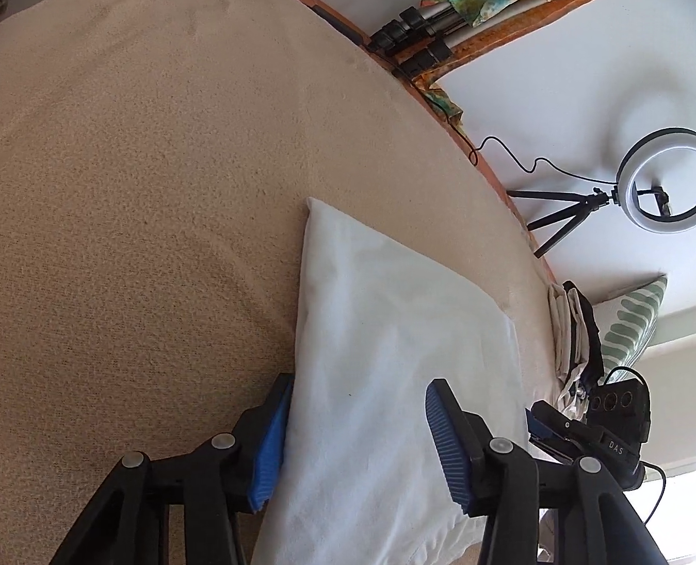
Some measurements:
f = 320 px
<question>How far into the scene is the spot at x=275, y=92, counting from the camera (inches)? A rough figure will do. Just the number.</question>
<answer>6</answer>
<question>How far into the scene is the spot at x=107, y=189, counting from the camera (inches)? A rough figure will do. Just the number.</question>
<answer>3</answer>
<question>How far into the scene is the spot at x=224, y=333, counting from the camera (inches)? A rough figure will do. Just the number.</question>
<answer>4</answer>
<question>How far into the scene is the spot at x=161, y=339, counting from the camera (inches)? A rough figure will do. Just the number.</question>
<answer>4</answer>
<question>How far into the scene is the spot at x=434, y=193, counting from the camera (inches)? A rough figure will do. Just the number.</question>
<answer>10</answer>
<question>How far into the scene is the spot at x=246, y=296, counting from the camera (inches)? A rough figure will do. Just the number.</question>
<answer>5</answer>
